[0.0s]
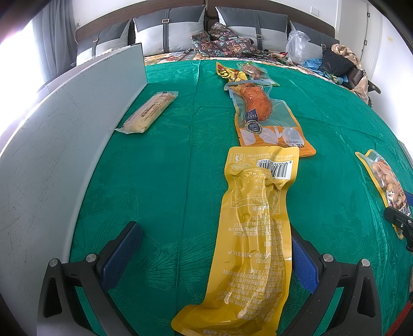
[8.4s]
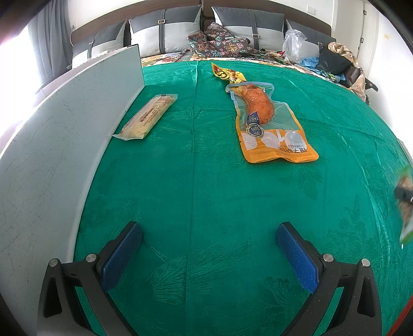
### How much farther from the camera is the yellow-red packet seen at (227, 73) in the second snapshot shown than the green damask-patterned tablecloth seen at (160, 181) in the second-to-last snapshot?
137 mm

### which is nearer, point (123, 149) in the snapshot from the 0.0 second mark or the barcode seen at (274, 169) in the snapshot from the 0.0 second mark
The barcode seen at (274, 169) in the snapshot from the 0.0 second mark

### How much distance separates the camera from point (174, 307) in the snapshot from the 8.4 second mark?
Approximately 78 mm

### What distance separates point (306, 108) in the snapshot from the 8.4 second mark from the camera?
Approximately 227 mm

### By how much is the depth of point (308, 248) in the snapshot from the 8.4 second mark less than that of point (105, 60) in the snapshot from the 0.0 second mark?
62 mm

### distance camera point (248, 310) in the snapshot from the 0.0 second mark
Approximately 60 mm

